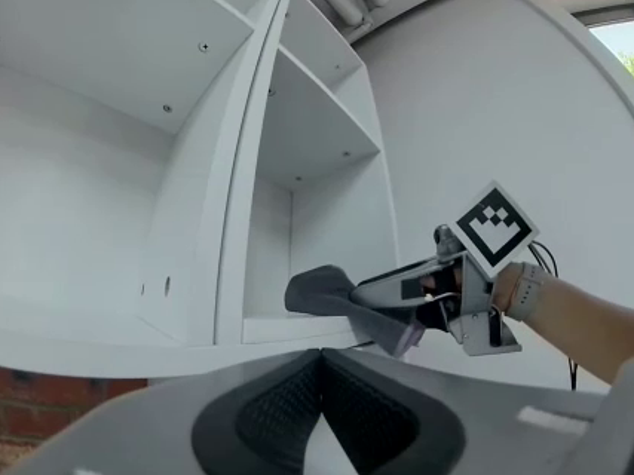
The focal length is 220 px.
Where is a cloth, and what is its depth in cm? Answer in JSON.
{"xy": [321, 291], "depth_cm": 25.8}
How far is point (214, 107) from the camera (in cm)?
18.0
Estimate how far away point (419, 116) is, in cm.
77.5
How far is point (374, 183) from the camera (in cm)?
40.1
